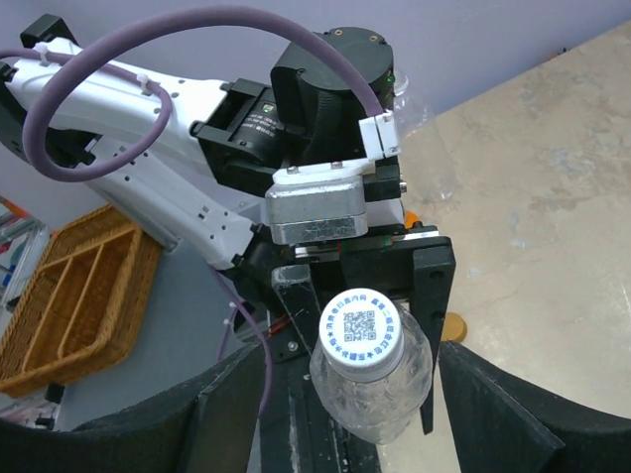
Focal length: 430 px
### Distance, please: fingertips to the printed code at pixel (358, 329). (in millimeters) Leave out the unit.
8

